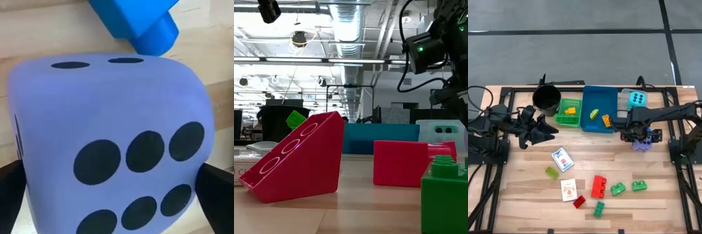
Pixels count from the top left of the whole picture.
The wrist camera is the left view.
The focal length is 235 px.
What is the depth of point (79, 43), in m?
0.147
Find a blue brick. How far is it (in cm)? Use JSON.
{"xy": [135, 26], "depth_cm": 12.0}
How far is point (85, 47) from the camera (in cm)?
14.8
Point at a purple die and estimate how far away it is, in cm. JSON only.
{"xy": [109, 173], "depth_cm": 8.4}
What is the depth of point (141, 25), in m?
0.121
